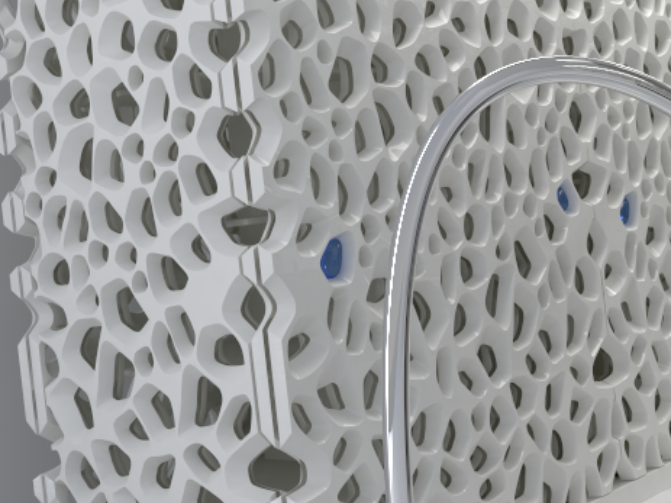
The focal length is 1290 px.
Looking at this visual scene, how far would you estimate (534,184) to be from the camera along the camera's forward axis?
17.2ft

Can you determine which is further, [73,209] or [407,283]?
[73,209]

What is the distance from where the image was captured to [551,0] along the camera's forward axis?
17.3 ft

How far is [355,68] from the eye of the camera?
423 cm

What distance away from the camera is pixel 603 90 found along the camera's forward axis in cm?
552

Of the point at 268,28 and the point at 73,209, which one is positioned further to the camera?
the point at 73,209

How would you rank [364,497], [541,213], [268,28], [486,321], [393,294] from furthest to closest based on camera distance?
[541,213], [486,321], [364,497], [268,28], [393,294]

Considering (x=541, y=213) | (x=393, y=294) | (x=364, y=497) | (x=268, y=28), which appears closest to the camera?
(x=393, y=294)

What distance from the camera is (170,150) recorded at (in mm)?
4163

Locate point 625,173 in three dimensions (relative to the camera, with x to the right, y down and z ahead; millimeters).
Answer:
(1227, -335, 5616)

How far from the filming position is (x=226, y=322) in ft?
12.9

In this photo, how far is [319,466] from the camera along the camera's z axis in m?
3.93

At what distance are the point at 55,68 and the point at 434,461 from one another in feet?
6.41

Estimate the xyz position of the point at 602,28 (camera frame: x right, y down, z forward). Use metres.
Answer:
(1.13, -0.95, 5.58)

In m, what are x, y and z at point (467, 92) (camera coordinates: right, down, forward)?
(0.28, -0.35, 2.81)

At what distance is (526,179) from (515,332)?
58 centimetres

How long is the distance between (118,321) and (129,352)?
0.14m

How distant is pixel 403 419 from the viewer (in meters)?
2.78

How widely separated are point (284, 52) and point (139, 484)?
4.92ft

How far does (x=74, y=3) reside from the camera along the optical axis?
479 cm

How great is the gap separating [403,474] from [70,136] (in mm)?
2034

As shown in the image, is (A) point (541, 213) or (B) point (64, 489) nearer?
(B) point (64, 489)

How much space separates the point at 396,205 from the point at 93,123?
40.9 inches
